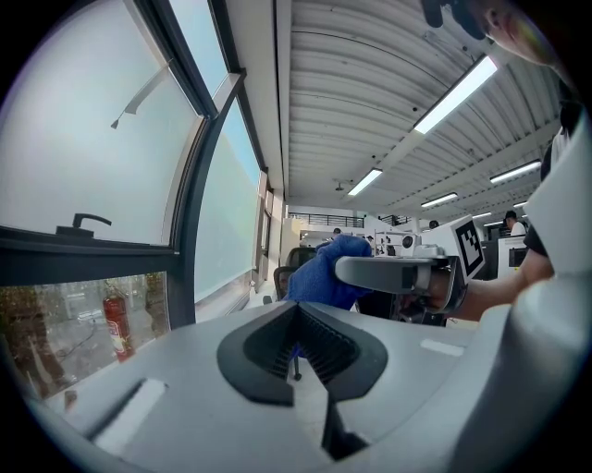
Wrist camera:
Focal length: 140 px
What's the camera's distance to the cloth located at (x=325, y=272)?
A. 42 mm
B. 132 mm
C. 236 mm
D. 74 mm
B.
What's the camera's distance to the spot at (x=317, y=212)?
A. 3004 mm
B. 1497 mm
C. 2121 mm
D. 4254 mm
D.
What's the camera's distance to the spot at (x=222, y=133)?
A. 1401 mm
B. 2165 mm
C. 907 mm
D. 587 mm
C.
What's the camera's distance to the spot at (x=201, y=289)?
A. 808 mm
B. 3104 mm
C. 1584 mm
A.
